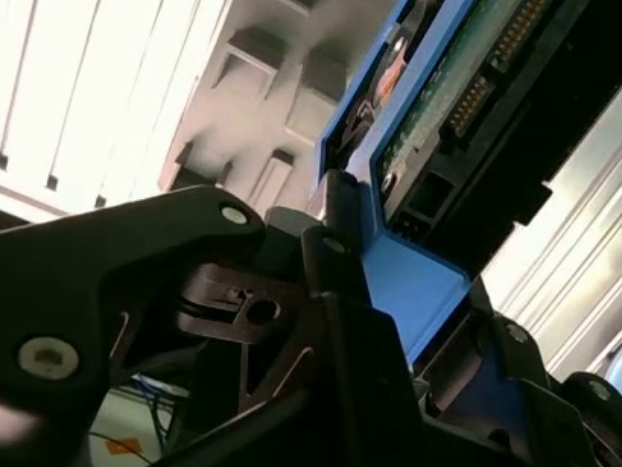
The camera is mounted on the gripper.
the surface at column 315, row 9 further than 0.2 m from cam yes
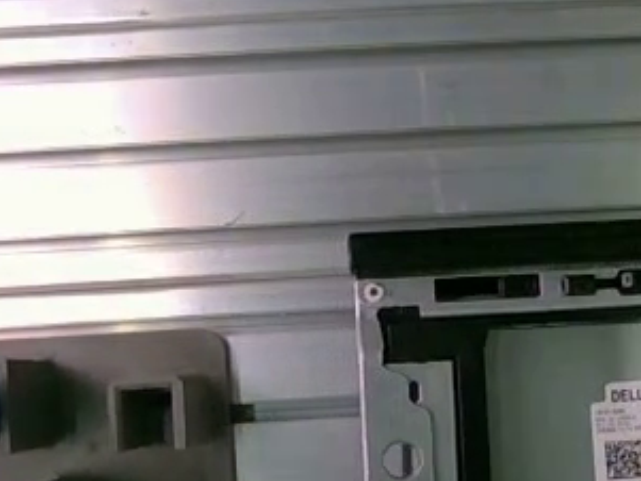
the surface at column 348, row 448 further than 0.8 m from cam no
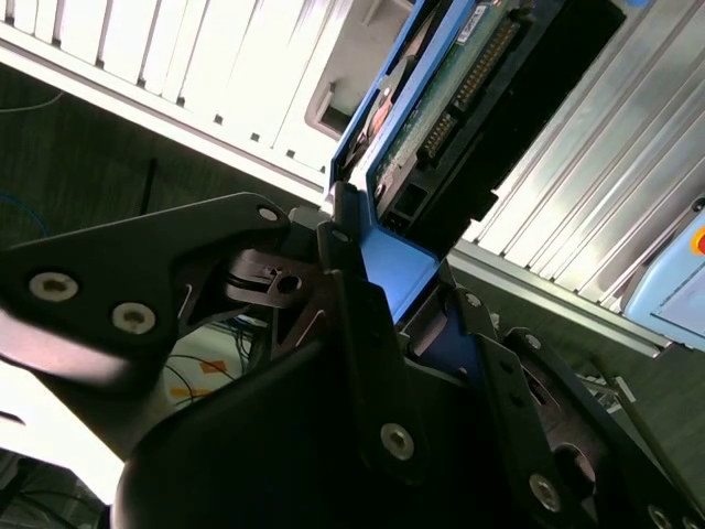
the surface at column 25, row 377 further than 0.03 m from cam yes
